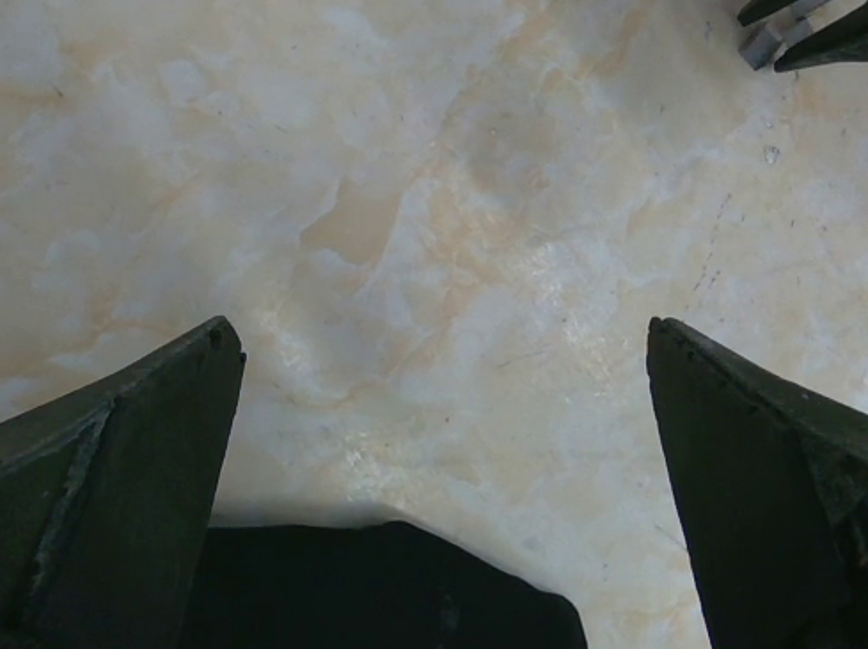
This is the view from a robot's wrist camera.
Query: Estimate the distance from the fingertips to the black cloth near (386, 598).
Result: around 5.3 inches
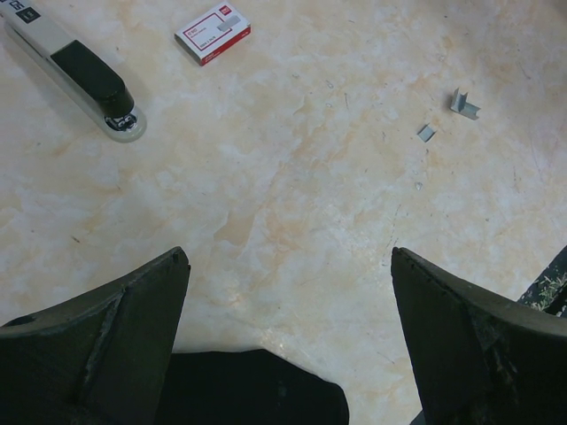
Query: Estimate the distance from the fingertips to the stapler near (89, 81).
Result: around 8.8 inches
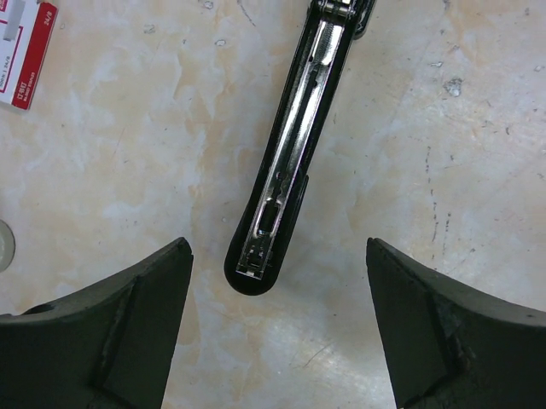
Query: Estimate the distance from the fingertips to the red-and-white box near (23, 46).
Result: around 8.0 inches
